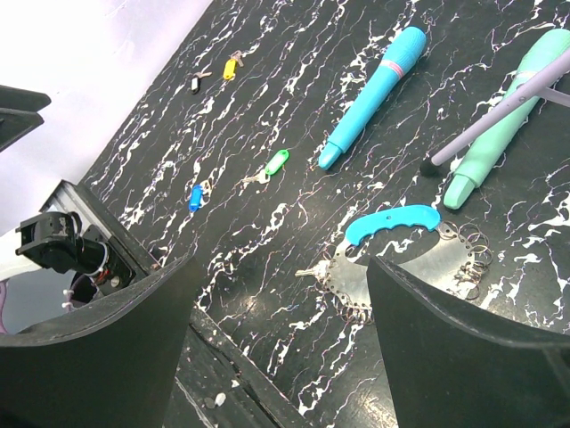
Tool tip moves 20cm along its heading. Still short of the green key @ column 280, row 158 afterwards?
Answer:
Yes.
